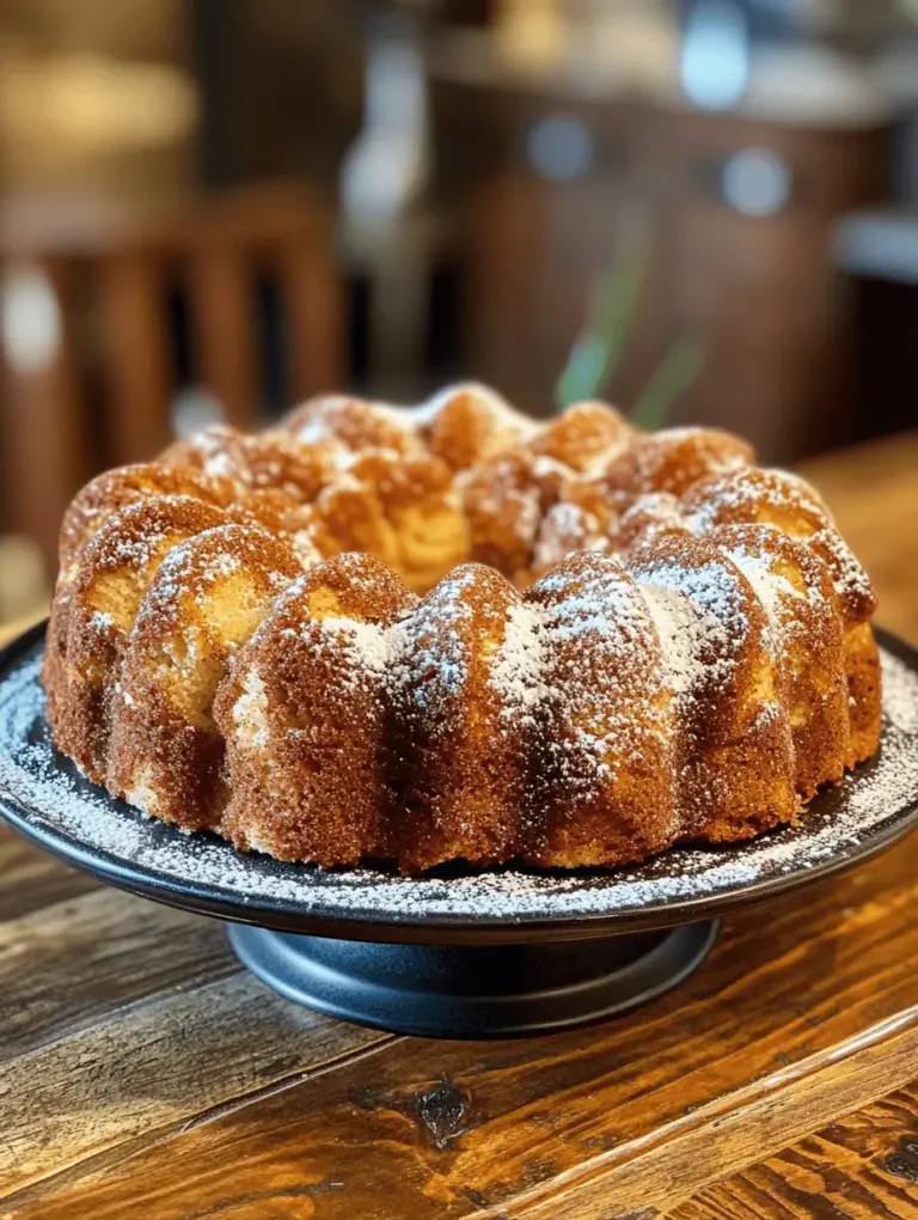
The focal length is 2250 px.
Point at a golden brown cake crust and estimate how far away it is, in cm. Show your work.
Pixel: (482, 682)
Edge pixels: (49, 627), (871, 646)
Size in the image = sqrt((871 - 49)**2 + (646 - 627)**2) = 822 px
Actual size ~ 24.7 cm
Distance = focal length * actual size / size in the image = 2250 * 24.7 / 822 = 67.6 cm
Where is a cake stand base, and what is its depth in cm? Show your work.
Pixel: (473, 978)
Edge pixels: (261, 978), (699, 964)
Size in the image = sqrt((699 - 261)**2 + (978 - 964)**2) = 438 px
Actual size ~ 13.5 cm
Distance = focal length * actual size / size in the image = 2250 * 13.5 / 438 = 69.3 cm
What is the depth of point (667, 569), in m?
0.69
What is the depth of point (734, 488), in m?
0.73
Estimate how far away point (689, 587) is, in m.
0.68
